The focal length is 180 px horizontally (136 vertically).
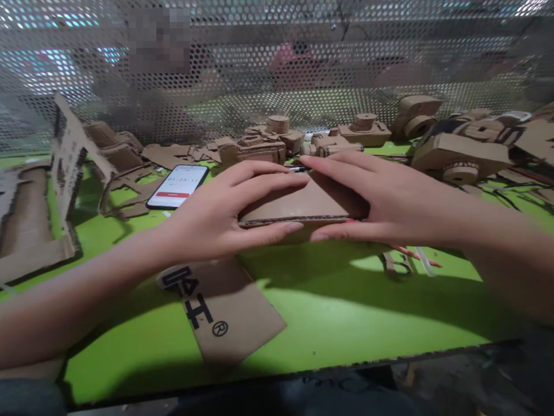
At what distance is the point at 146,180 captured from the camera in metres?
0.394

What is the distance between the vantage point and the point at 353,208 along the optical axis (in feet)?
0.488

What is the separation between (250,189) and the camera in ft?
0.415

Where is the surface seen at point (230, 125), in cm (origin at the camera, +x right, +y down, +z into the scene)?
(-15.0, -35.2, 56.8)

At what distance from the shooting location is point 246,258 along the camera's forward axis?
0.264m

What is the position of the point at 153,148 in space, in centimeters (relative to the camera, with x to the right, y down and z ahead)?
(-33.4, -21.3, 47.1)

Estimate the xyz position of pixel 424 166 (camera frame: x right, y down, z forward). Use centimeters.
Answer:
(30.9, -11.5, 39.4)

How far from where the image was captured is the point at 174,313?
205mm

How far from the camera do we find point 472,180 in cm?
35.8

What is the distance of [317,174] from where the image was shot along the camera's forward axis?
15.6 centimetres

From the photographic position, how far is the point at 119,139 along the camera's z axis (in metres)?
0.401

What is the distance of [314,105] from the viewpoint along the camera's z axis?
2.260 feet

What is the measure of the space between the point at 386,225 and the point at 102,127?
54.9 centimetres
